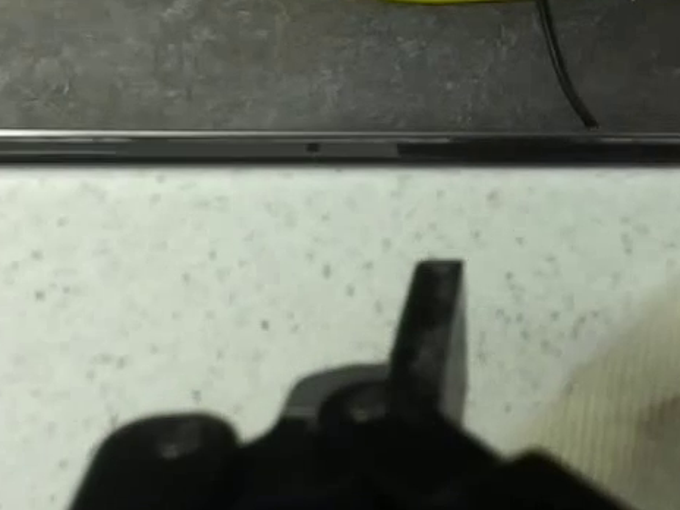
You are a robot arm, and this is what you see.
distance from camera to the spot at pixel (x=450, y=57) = 111.8 centimeters.
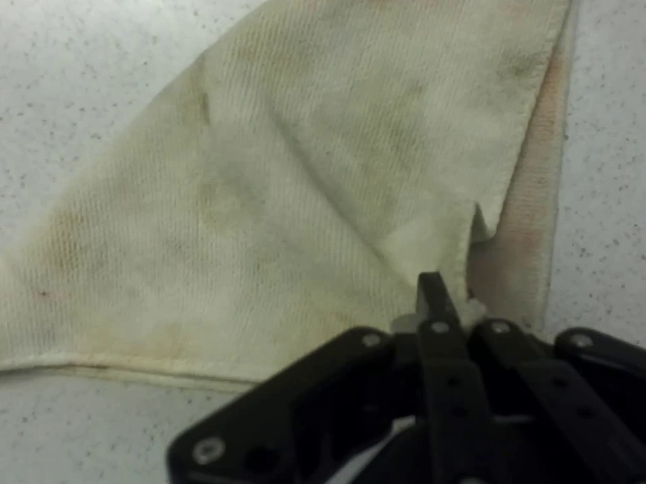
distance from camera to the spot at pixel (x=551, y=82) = 19.9 centimeters.
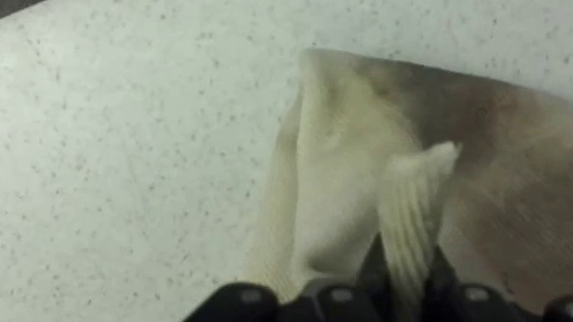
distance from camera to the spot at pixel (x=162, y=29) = 25.6 centimeters.
